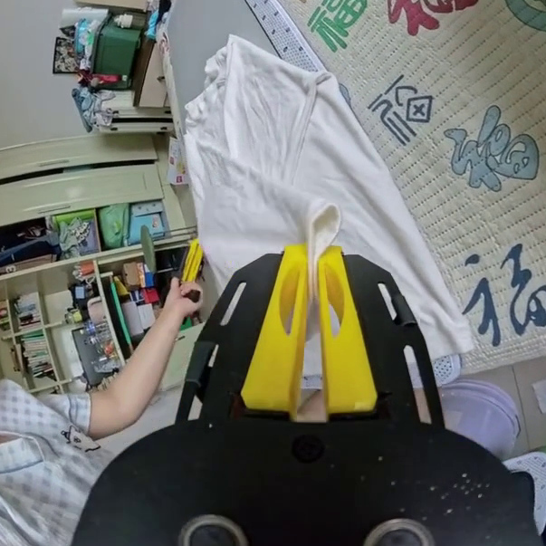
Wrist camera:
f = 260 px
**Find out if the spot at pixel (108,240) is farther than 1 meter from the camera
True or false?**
true

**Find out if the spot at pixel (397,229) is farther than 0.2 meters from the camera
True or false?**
true

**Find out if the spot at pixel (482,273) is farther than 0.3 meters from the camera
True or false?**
false

